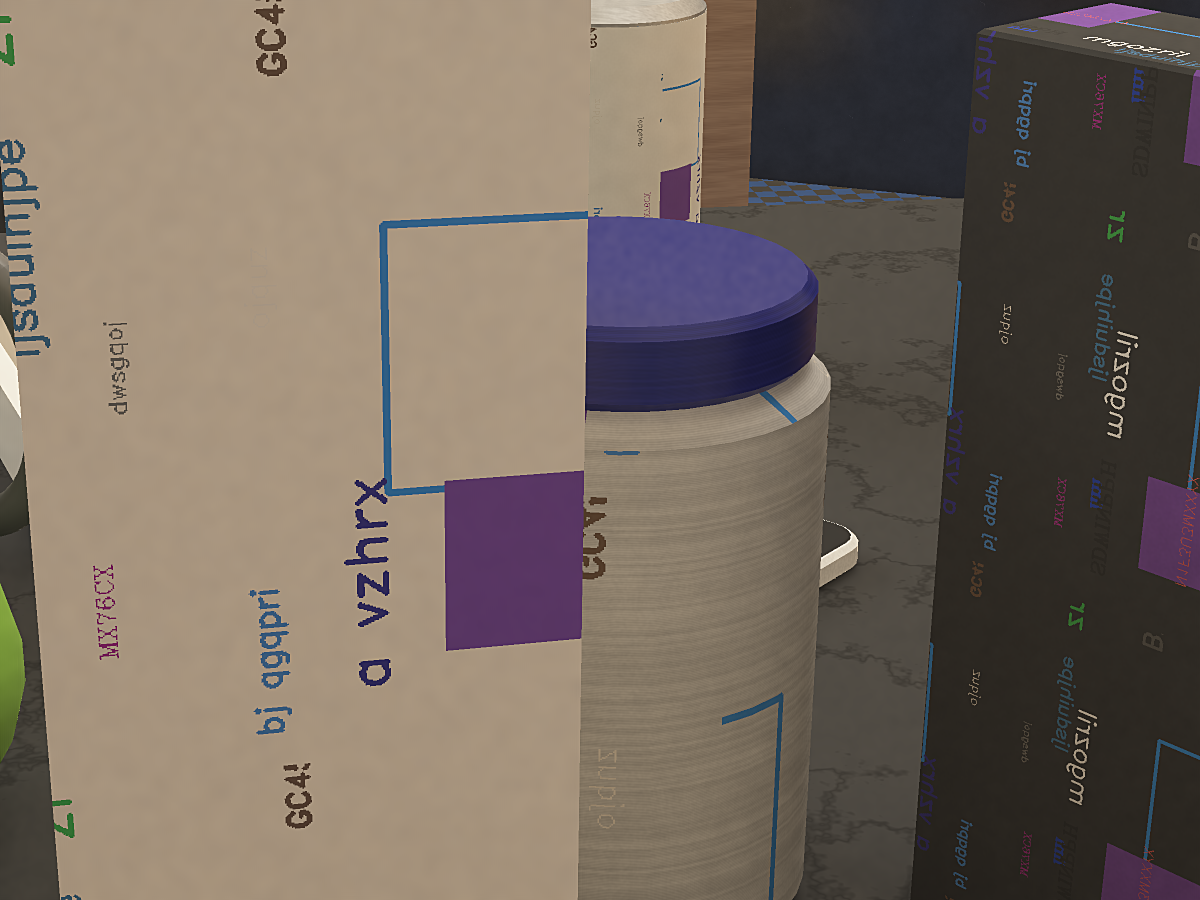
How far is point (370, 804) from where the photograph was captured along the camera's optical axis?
10.71 inches

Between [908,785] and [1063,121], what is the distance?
17.3 cm

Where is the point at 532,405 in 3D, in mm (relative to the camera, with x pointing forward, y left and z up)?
(258, 8, 5)

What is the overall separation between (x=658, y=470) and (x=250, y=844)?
5.19 inches

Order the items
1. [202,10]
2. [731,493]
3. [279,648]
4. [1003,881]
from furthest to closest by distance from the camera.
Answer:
[1003,881] > [731,493] > [279,648] > [202,10]

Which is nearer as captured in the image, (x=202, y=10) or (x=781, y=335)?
(x=202, y=10)

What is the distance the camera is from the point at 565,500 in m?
0.264

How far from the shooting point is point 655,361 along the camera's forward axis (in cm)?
38.0

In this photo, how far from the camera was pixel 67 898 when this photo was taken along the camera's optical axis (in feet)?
0.877

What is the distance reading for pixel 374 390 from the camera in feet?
0.831

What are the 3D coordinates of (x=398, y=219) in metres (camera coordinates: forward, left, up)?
(0.247, 0.022, 0.025)

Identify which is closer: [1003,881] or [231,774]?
[231,774]

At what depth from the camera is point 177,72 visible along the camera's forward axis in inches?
9.28

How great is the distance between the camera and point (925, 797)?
17.13 inches

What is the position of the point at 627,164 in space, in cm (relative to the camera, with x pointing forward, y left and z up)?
(67.8, -0.8, 8.4)

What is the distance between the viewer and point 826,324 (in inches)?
30.90

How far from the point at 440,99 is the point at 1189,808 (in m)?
0.212

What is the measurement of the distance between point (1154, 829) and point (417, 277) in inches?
8.07

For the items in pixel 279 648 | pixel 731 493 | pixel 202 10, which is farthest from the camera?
pixel 731 493

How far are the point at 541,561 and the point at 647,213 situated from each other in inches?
16.89

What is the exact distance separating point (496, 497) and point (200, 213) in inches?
1.85

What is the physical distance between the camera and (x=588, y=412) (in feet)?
1.264

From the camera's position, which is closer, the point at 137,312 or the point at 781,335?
the point at 137,312
